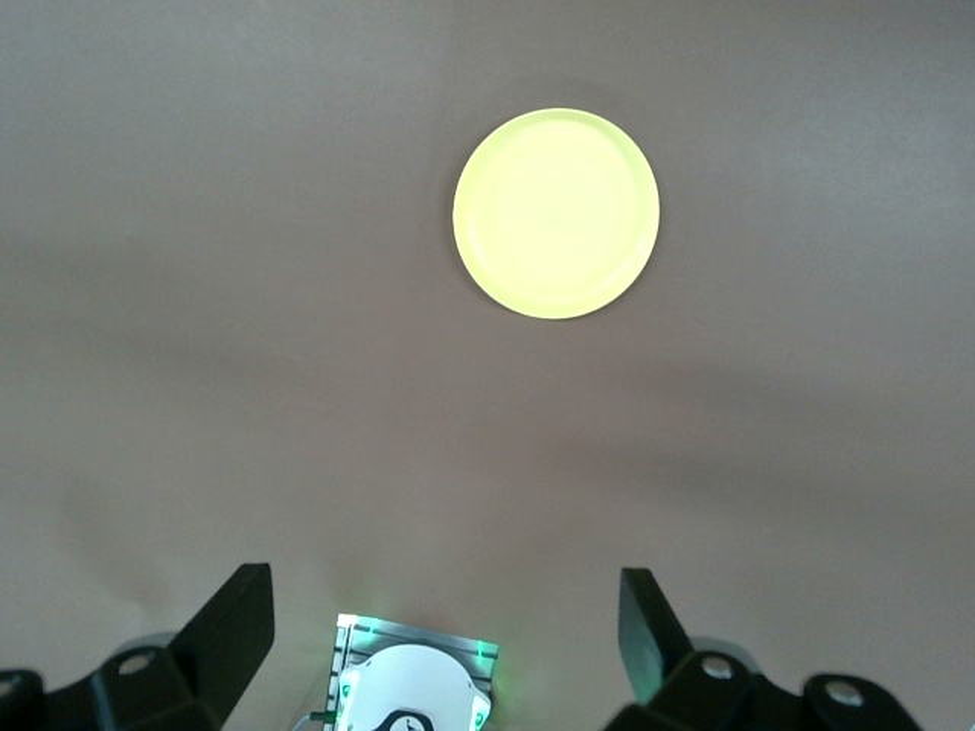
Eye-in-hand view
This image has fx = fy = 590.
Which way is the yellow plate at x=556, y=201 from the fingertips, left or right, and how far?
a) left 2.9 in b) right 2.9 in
b
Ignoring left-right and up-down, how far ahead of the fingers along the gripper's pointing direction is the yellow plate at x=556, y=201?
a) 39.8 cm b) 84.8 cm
a
